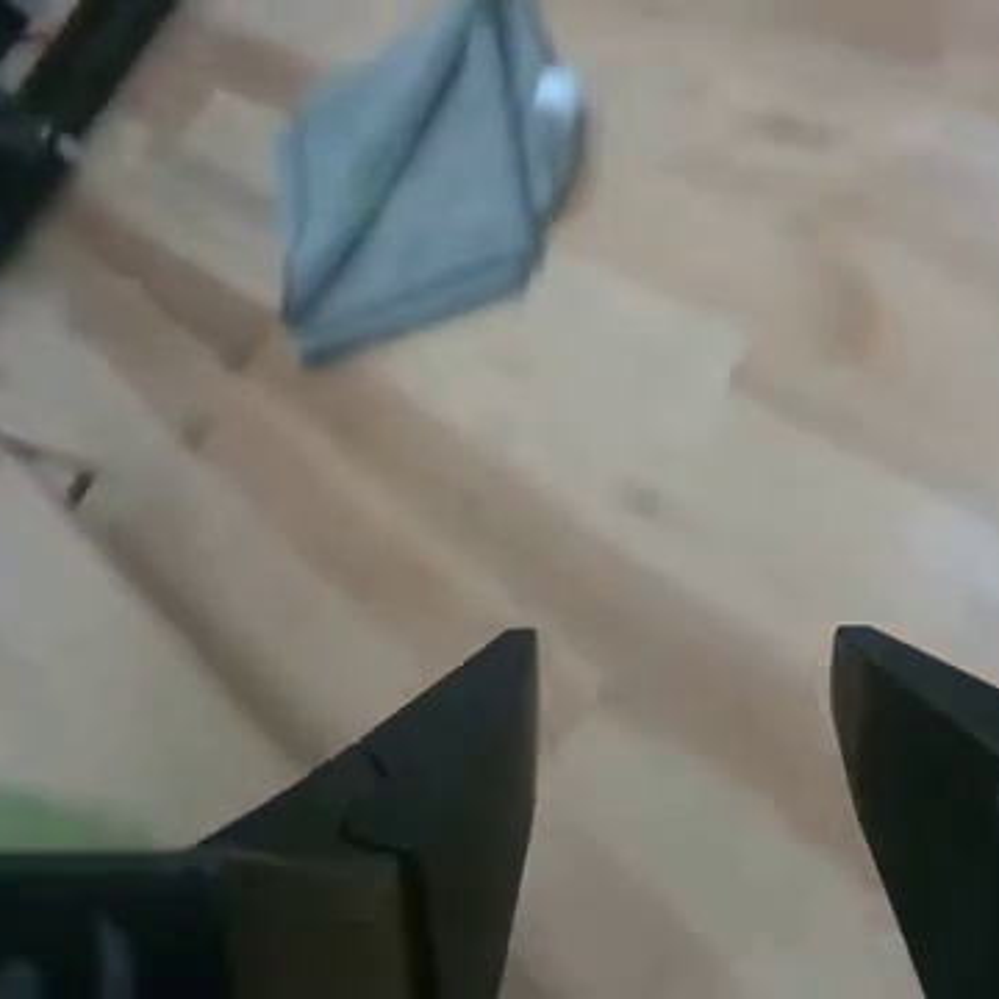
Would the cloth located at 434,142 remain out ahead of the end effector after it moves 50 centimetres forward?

Nope.

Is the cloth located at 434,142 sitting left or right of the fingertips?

Left.

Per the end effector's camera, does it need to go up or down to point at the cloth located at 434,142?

Up.

